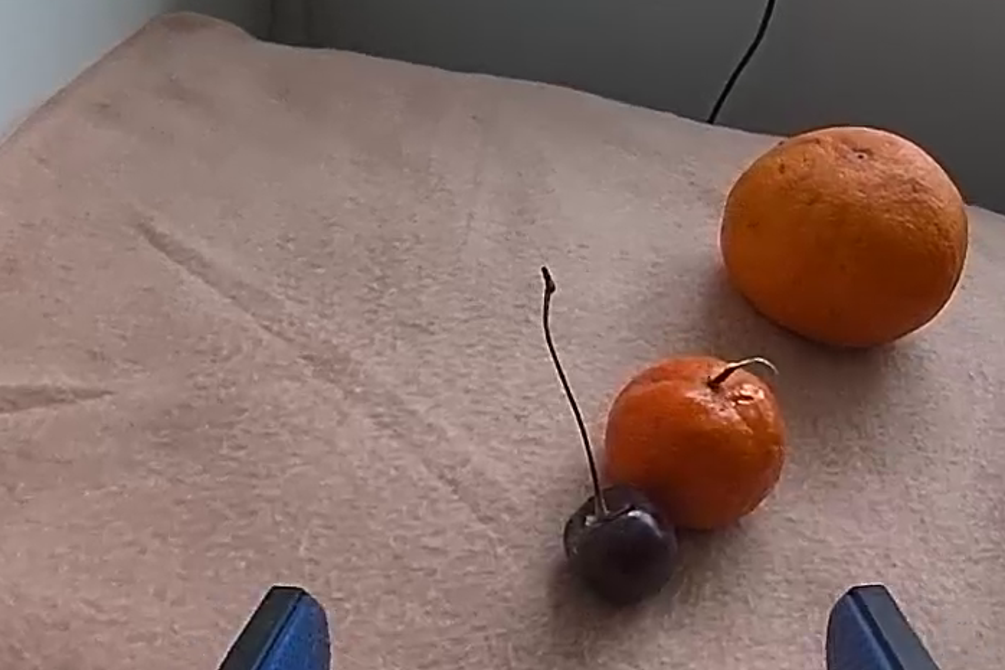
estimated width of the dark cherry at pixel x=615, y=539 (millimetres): 23
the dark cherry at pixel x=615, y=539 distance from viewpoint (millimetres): 173
